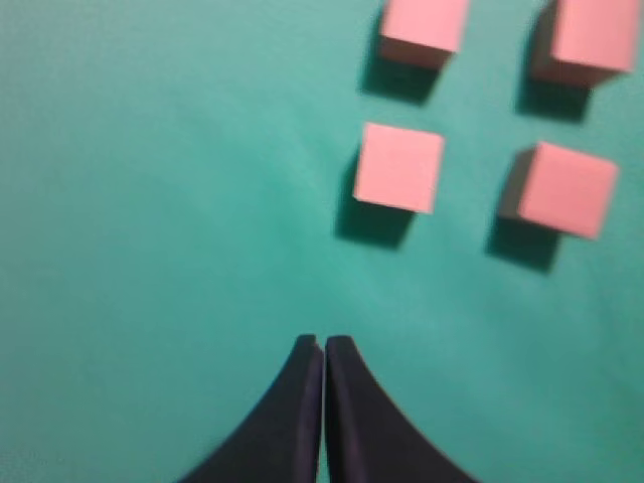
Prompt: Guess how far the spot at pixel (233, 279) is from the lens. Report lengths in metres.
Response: roughly 0.23 metres

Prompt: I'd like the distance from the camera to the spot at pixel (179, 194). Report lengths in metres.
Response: roughly 0.23 metres

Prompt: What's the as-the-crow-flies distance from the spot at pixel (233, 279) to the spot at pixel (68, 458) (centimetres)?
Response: roughly 12 centimetres

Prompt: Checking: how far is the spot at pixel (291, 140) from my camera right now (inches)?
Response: roughly 9 inches

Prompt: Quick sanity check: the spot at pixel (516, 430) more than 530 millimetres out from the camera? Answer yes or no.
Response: no

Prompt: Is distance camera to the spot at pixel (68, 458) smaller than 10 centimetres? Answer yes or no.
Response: no

